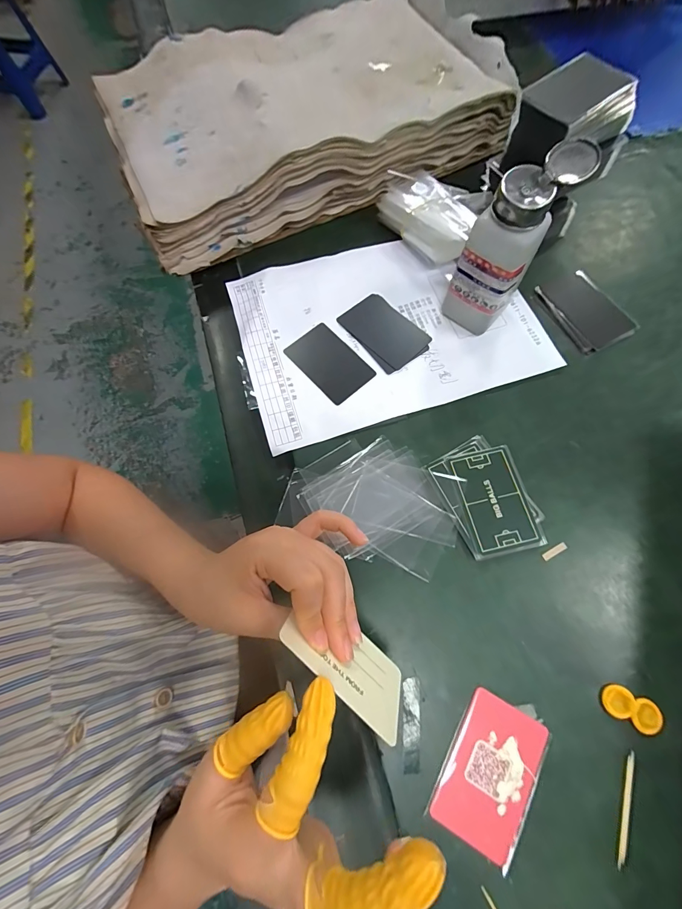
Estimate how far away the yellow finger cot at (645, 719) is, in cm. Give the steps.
Endpoints: (646, 697), (646, 736)
Actual span ≈ 2.7 cm
Apparent span = 736 - 697 = 39 px
Focal length ≈ 360 px
Depth = focal length × actual span / apparent span = 360 × 2.7 / 39 = 24.9 cm
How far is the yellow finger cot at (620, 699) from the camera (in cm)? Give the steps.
Endpoints: (617, 684), (617, 720)
Actual span ≈ 2.6 cm
Apparent span = 720 - 684 = 36 px
Depth = focal length × actual span / apparent span = 360 × 2.6 / 36 = 26.0 cm
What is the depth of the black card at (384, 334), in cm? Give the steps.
Endpoints: (358, 303), (413, 359)
Actual span ≈ 8.2 cm
Apparent span = √((413 - 358)² + (359 - 303)²) = 78 px
Depth = focal length × actual span / apparent span = 360 × 8.2 / 78 = 37.8 cm
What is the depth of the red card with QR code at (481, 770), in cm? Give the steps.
Endpoints: (480, 687), (504, 876)
Actual span ≈ 13.1 cm
Apparent span = √((504 - 480)² + (876 - 687)²) = 191 px
Depth = focal length × actual span / apparent span = 360 × 13.1 / 191 = 24.7 cm
